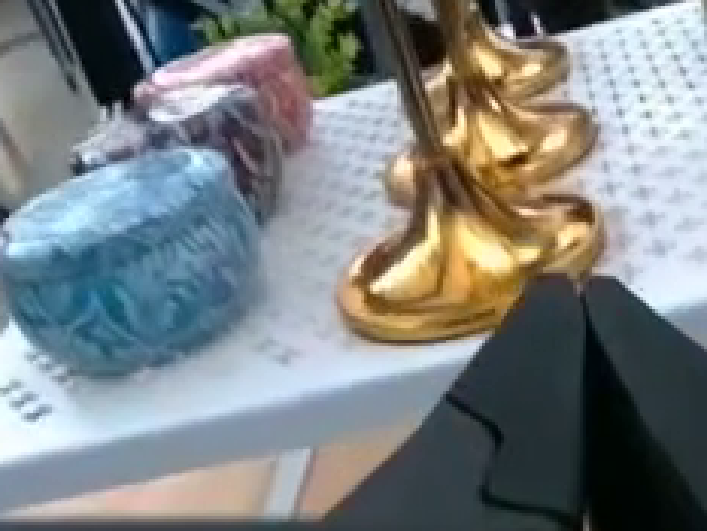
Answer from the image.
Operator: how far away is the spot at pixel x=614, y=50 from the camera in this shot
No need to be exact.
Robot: 36 centimetres
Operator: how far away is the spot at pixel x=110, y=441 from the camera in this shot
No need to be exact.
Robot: 23 centimetres
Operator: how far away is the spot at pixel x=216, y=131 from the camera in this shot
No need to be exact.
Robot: 30 centimetres
